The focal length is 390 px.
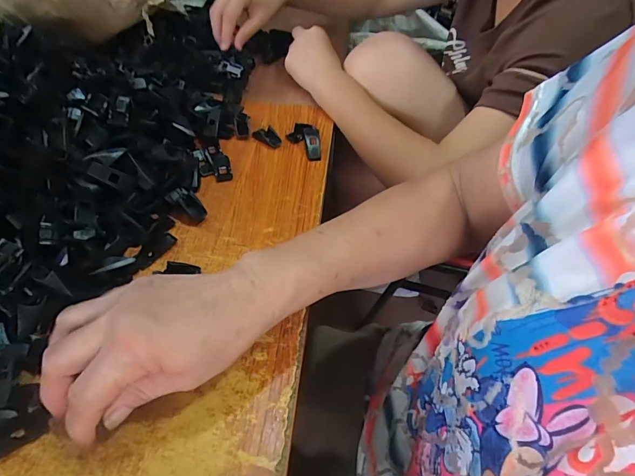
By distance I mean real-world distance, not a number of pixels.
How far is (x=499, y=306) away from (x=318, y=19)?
694 mm

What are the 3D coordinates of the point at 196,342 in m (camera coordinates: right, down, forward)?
(-0.070, 0.060, 0.225)

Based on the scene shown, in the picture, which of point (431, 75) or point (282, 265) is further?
point (431, 75)

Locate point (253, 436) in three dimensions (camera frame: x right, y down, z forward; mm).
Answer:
(-44, 134, 263)

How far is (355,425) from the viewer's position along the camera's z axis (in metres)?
0.43

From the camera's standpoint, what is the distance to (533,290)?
19.9 cm

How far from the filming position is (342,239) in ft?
0.96

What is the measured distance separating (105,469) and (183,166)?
277 millimetres

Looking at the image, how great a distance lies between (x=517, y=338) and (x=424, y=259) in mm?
134

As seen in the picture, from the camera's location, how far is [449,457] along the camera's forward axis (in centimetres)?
23.6

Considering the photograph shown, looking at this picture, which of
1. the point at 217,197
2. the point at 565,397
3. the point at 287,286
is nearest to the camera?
the point at 565,397

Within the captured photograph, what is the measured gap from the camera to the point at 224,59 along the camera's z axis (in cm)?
56.7

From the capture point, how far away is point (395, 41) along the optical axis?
51.4 centimetres

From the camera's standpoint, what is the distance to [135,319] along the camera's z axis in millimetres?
221

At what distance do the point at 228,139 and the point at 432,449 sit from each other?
0.40 m

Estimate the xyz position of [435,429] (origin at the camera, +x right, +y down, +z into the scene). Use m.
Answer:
(0.078, 0.127, 0.258)

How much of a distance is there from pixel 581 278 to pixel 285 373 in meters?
0.20

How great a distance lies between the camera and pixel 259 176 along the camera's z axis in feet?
1.49

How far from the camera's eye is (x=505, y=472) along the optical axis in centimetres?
19.2

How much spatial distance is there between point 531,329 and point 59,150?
0.41 metres

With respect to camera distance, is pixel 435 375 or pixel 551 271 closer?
pixel 551 271

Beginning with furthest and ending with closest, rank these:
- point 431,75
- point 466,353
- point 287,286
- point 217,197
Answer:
point 431,75, point 217,197, point 287,286, point 466,353
